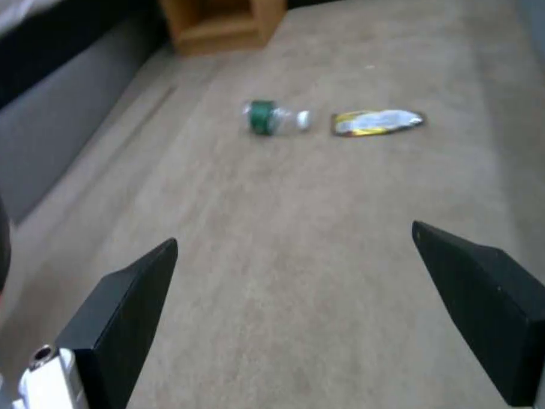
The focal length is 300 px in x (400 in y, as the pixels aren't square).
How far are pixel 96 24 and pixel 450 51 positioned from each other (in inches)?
42.99

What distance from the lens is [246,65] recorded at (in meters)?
1.057

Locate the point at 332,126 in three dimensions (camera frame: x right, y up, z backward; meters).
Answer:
(0.146, 0.141, -0.719)

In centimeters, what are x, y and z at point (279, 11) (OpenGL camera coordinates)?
(2.9, 59.9, -123.1)

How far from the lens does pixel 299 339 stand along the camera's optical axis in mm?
426

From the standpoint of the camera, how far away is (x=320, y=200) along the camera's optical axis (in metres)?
0.582

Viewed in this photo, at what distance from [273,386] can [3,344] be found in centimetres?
51.6

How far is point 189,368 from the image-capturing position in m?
0.436

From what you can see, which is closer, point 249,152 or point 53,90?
point 249,152

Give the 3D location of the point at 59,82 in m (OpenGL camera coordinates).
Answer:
(-0.632, 0.272, -0.880)

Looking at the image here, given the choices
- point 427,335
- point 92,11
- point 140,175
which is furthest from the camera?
point 92,11

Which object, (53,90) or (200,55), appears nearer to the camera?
(53,90)

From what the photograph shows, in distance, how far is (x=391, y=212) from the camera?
525mm

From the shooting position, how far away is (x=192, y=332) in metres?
0.471

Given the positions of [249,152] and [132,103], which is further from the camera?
[132,103]

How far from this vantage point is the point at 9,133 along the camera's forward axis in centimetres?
75.1

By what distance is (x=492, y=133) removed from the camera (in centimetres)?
58.5

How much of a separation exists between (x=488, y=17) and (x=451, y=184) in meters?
0.612

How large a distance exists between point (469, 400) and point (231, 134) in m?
0.650

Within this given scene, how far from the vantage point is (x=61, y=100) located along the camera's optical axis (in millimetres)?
884

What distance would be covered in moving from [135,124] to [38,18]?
0.311 meters

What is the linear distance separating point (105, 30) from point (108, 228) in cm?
63.1

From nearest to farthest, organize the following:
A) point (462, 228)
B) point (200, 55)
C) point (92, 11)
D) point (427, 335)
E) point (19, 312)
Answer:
point (427, 335) → point (462, 228) → point (19, 312) → point (92, 11) → point (200, 55)
